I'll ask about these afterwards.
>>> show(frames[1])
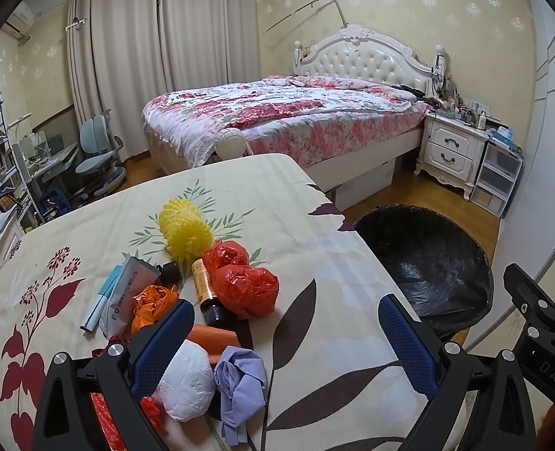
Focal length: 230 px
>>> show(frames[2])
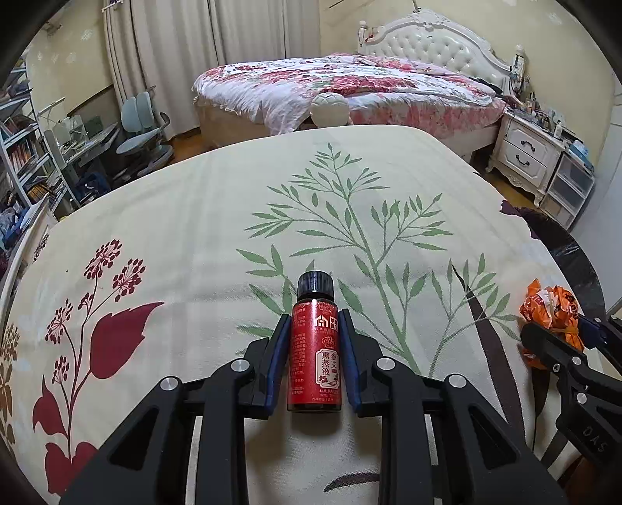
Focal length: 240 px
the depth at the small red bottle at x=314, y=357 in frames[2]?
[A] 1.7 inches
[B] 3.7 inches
[B] 3.7 inches
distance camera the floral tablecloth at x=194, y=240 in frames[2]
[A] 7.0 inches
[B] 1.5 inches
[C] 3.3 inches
[A] 7.0 inches
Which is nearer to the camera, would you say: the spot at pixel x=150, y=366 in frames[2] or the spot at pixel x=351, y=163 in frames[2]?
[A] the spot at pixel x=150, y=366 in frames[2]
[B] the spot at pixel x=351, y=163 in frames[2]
[A] the spot at pixel x=150, y=366 in frames[2]
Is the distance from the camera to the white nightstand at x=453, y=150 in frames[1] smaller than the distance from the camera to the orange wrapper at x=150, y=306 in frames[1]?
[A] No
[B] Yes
[A] No
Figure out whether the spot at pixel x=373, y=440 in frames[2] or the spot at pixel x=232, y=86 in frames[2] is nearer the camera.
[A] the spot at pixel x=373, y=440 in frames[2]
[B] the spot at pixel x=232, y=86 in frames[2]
[A] the spot at pixel x=373, y=440 in frames[2]
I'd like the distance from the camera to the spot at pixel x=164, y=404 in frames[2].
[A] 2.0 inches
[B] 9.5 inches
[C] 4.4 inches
[A] 2.0 inches
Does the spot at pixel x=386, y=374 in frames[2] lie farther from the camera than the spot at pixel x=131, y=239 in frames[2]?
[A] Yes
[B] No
[B] No
